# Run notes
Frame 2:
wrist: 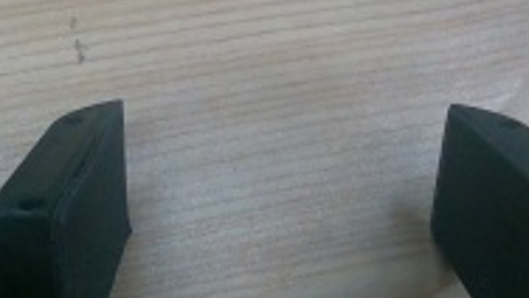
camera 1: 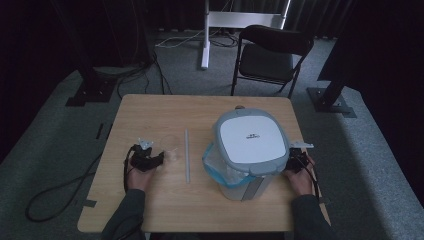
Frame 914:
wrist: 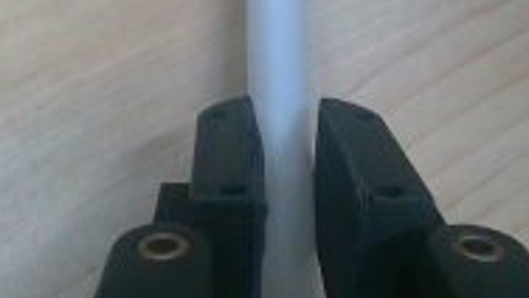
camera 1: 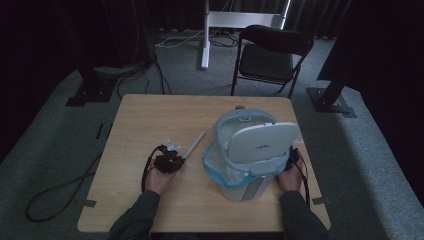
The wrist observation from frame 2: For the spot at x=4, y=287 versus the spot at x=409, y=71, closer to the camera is the spot at x=4, y=287.
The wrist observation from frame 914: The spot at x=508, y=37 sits 5.7 inches from the camera.
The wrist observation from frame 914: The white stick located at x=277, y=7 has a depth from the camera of 4.6 inches.
